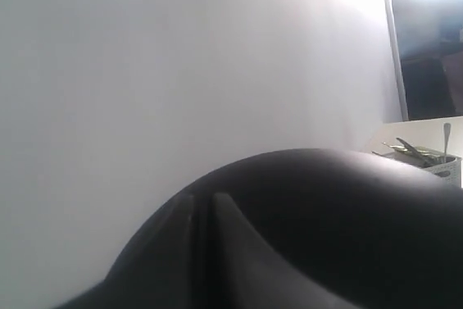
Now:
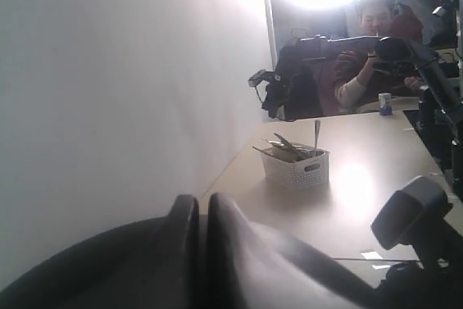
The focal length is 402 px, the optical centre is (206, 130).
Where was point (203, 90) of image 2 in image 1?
[318, 95]
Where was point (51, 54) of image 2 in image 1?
[184, 78]
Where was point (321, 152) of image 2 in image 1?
[452, 159]
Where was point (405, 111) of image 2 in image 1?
out of view
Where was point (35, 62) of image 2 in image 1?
[173, 87]
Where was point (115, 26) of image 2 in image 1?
[236, 45]
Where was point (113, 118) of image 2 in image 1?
[235, 129]
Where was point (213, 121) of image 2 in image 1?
[329, 125]
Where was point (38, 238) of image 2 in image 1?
hidden
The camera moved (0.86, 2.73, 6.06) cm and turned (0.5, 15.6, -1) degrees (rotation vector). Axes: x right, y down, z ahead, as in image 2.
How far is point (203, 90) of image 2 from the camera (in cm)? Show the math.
Same point in image 1: (318, 95)
Lens distortion: small
Without the rotation = (318, 95) rotated by (-0.5, -15.6, 1) degrees = (206, 101)
Parallax in y = 101 - 90 = 11 px
Pixels from centre = 101 - 130 = -29 px
Depth = (focal length × move down - pixels from centre × move ahead) / parallax = (402 × 2.73 - (-29) × 6.06) / 11 = (1097.46 - (-175.74)) / 11 = 1273.2 / 11 = 115.7 cm
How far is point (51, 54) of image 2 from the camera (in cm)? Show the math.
Same point in image 1: (184, 78)
Lens distortion: small
Without the rotation = (184, 78) rotated by (-0.5, -15.6, 1) degrees = (71, 77)
Parallax in y = 77 - 54 = 23 px
Pixels from centre = 77 - 130 = -53 px
Depth = (focal length × move down - pixels from centre × move ahead) / parallax = (402 × 2.73 - (-53) × 6.06) / 23 = (1097.46 - (-321.18)) / 23 = 1418.64 / 23 = 61.7 cm
